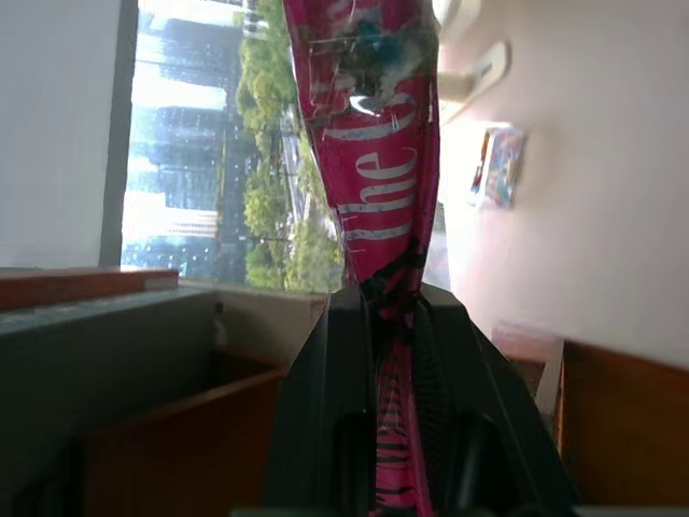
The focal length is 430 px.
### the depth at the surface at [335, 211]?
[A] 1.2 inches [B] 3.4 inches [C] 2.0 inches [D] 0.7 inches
B

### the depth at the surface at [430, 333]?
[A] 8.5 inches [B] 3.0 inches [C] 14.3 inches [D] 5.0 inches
B

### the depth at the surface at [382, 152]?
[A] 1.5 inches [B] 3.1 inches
B

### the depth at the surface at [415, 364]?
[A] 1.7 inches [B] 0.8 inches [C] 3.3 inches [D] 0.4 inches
C

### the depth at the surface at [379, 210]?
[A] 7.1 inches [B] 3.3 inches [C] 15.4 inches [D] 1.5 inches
B

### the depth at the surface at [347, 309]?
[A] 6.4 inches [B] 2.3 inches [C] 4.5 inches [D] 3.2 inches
D

